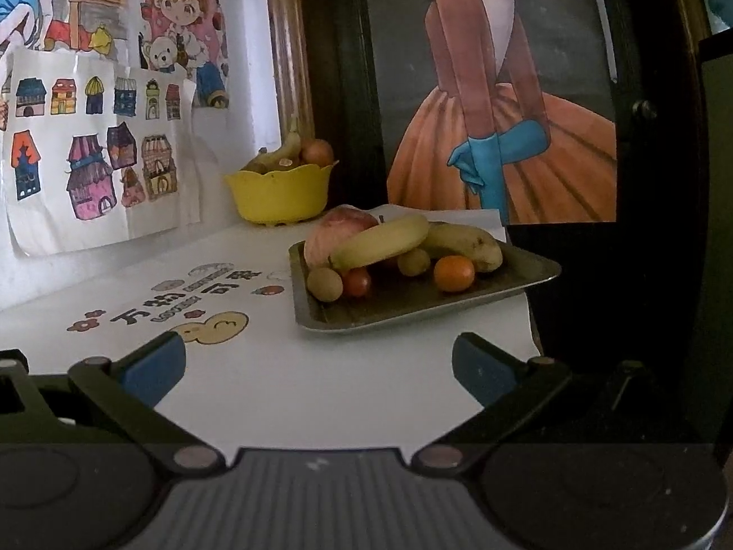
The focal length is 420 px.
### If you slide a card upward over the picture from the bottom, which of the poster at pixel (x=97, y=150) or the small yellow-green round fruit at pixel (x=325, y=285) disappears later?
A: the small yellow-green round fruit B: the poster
B

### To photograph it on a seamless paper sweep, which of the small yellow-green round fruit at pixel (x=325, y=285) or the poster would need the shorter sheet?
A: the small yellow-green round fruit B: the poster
A

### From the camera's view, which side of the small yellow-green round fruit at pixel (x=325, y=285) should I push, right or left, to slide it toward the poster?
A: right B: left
A

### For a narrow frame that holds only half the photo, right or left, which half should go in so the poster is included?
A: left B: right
A

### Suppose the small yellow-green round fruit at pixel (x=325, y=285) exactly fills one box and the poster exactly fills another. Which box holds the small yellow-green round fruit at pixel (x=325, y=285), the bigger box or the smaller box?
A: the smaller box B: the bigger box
A

